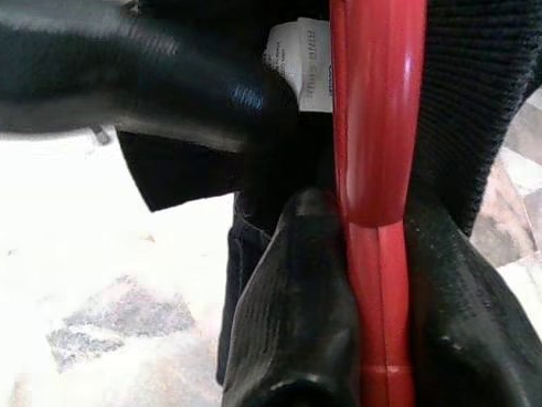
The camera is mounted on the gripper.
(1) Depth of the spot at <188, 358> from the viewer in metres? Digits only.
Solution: 0.795
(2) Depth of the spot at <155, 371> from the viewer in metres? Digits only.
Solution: 0.776
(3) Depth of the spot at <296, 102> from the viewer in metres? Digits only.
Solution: 0.085
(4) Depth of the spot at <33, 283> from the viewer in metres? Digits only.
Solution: 0.851
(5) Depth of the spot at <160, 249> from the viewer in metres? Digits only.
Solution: 0.922
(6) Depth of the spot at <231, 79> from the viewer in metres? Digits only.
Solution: 0.077
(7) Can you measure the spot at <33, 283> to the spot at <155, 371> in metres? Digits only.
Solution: 0.293
